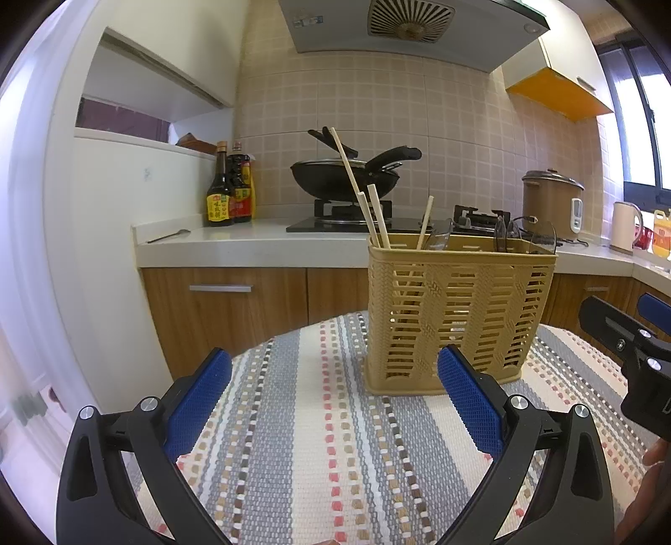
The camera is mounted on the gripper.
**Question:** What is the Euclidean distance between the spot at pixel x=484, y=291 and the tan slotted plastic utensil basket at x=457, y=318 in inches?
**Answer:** 1.3

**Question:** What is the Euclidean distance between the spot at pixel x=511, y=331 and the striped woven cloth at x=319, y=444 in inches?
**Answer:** 8.0

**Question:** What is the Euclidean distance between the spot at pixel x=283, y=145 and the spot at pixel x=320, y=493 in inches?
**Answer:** 41.9

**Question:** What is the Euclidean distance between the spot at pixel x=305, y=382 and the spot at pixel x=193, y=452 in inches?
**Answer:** 5.4

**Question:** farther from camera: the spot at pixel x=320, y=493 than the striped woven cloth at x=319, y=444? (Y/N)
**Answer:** N

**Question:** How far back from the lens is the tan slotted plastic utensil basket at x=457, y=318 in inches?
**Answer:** 7.9

